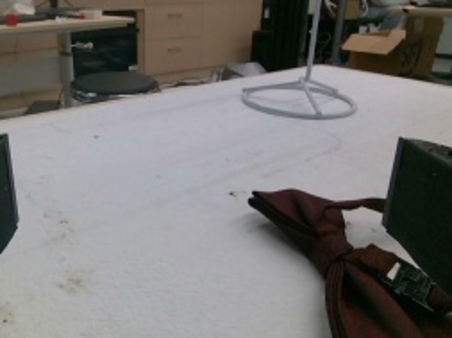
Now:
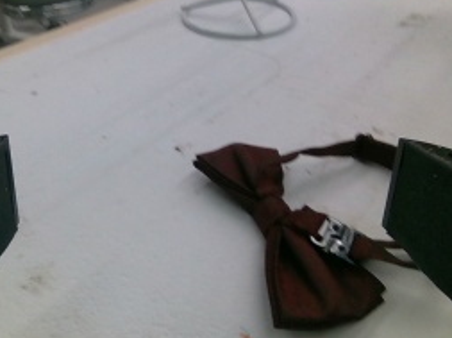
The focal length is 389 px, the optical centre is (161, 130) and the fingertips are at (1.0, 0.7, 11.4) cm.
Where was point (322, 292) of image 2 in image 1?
[396, 329]
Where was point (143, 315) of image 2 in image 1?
[184, 332]
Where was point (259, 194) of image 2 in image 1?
[319, 231]
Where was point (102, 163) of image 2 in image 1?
[154, 196]
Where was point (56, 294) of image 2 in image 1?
[92, 297]
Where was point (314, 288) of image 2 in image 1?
[386, 325]
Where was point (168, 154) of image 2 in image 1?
[222, 197]
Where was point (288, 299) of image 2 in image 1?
[354, 332]
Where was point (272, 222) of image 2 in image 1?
[334, 258]
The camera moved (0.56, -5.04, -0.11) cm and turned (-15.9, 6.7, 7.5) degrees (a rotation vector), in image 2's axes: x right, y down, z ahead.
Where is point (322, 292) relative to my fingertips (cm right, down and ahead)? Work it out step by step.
Same point in image 1: (396, 329)
Lens distortion: small
Corrected for the turn = (396, 329) rotated by (15.9, -6.7, -7.5) degrees = (336, 176)
Disparity in y = 176 − 292 = -116 px
Pixels from centre = 176 − 130 = 46 px
Depth = (focal length × move down − pixels from centre × move ahead) / disparity = (389 × (-5.04) − 46 × (-0.11)) / (-116) = (-1960.56 − (-5.06)) / (-116) = -1955.5 / (-116) = 16.9 cm
Right of the camera = (x − centre x) × depth / focal length = (322 − 161) × 16.9 / 389 = 7.0 cm
Down from the camera = (y − centre y) × depth / focal length = (292 − 130) × 16.9 / 389 = 7.0 cm
Offset = (right, down, depth) − fingertips = (7.0, 7.0, 16.9) − (1.0, 0.7, 11.4) = (6.0, 6.3, 5.5) cm
Would closing now pinch that exact spot? no
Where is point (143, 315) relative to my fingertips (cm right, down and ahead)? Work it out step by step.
Same point in image 1: (184, 332)
Lens distortion: small
Corrected for the turn = (184, 332) rotated by (15.9, -6.7, -7.5) degrees = (155, 208)
Disparity in y = 208 − 315 = -107 px
Pixels from centre = 208 − 130 = 78 px
Depth = (focal length × move down − pixels from centre × move ahead) / disparity = (389 × (-5.04) − 78 × (-0.11)) / (-107) = (-1960.56 − (-8.58)) / (-107) = -1951.98 / (-107) = 18.2 cm
Right of the camera = (x − centre x) × depth / focal length = (143 − 161) × 18.2 / 389 = -0.8 cm
Down from the camera = (y − centre y) × depth / focal length = (315 − 130) × 18.2 / 389 = 8.7 cm
Offset = (right, down, depth) − fingertips = (-0.8, 8.7, 18.2) − (1.0, 0.7, 11.4) = (-1.8, 8.0, 6.8) cm
Would closing now pinch that exact spot? no
